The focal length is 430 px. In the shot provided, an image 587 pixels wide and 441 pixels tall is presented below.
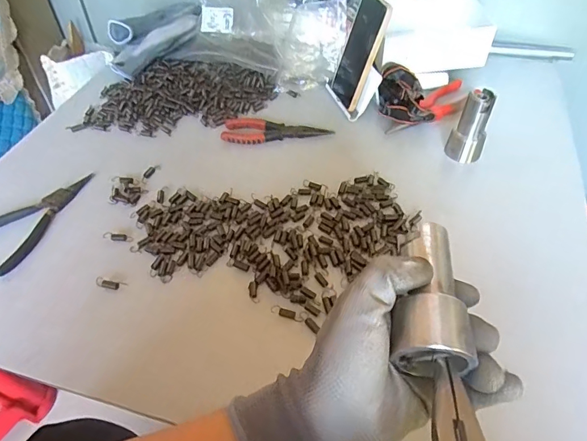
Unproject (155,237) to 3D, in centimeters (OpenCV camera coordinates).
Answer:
(-16.4, 2.0, 51.4)

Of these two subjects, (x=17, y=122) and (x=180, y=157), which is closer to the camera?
(x=180, y=157)

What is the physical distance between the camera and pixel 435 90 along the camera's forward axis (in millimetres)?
697

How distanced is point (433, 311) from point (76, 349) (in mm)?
351

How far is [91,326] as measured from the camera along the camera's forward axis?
0.45 m

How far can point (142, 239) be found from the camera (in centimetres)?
51.8

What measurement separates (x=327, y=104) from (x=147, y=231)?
0.34 meters

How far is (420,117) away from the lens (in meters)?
0.63

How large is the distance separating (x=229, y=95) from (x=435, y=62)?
0.34 metres

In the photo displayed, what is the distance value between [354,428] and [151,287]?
1.003 ft

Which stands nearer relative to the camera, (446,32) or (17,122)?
(446,32)

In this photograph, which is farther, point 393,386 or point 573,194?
point 573,194

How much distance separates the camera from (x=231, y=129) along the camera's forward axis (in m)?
0.64

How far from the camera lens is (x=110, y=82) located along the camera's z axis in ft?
2.35

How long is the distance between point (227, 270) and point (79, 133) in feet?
1.13

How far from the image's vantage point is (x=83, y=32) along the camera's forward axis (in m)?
0.98

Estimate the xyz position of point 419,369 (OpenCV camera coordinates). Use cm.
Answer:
(7.9, 9.3, 27.0)

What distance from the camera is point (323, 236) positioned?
1.679ft

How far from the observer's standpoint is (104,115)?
669mm

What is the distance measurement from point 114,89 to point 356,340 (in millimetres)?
643

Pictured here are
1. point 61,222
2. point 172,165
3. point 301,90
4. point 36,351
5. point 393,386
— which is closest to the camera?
point 393,386

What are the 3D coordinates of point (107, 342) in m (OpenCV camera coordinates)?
(-0.188, 0.123, 0.435)

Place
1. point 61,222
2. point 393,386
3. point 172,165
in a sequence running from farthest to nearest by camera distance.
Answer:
point 172,165, point 61,222, point 393,386
